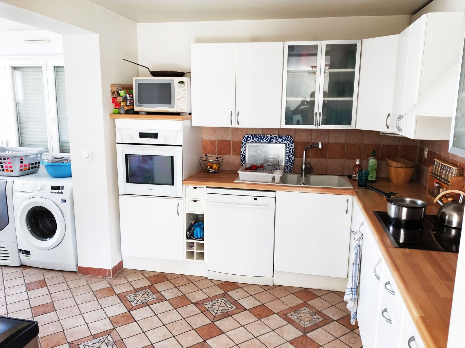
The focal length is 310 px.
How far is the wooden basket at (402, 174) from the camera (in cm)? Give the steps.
Endpoints: (387, 169), (414, 170)
Actual span ≈ 24.2 cm
Span in pixels = √((414 - 387)² + (170 - 169)²) = 27 px
Depth = focal length · actual span / span in pixels = 310 · 24.2 / 27 = 277.9 cm
